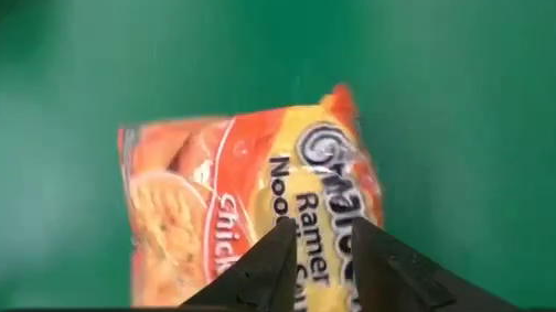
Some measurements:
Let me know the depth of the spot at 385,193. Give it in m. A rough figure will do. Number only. 0.15
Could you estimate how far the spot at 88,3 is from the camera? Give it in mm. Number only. 233
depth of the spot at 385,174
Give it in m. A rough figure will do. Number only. 0.15
